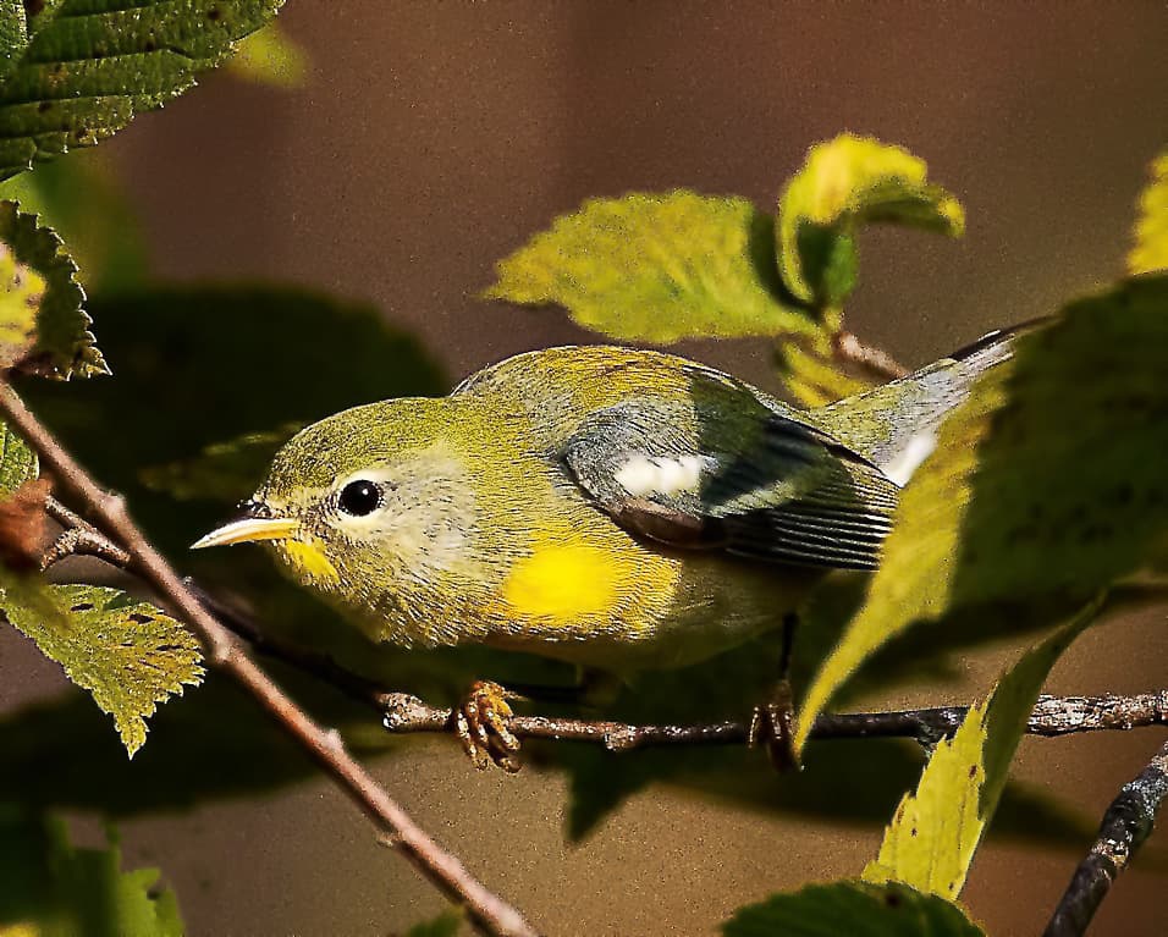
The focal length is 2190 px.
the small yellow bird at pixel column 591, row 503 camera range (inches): 10.3
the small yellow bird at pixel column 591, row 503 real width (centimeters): 3.8
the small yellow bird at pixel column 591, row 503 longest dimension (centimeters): 9.9
